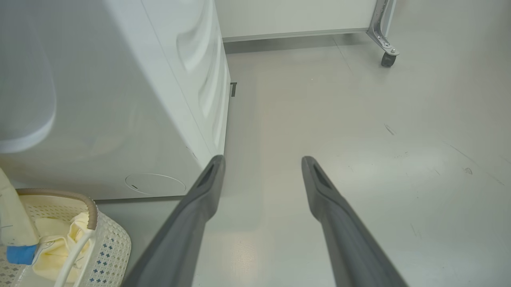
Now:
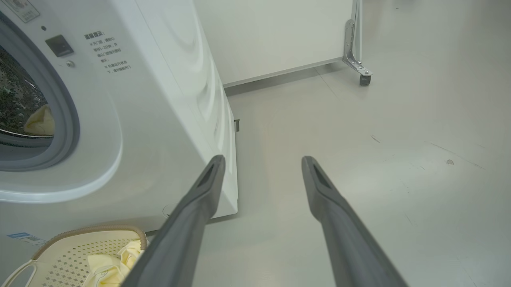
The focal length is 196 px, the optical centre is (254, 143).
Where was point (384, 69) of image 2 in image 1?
[410, 51]
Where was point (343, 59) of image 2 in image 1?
[368, 31]
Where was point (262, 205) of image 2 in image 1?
[248, 186]
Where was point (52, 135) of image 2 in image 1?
out of view
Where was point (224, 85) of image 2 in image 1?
[224, 39]
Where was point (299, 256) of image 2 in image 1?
[281, 253]
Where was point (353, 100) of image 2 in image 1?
[370, 80]
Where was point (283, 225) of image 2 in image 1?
[268, 214]
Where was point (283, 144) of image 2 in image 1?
[283, 119]
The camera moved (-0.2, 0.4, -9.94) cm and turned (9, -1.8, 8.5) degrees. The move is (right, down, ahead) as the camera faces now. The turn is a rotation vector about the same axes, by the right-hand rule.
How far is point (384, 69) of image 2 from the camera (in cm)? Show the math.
Match in image 1: (410, 51)
Lens distortion: too large to triangulate
Depth ≈ 94.1 cm
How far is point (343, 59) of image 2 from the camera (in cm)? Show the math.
Match in image 1: (368, 31)
Lens distortion: small
With the camera's turn undone = (368, 31) rotated by (-9, 1.8, -8.5) degrees = (352, 53)
Disparity in x = 352 - 343 = 9 px, too small to triangulate
Depth ≈ 97.0 cm
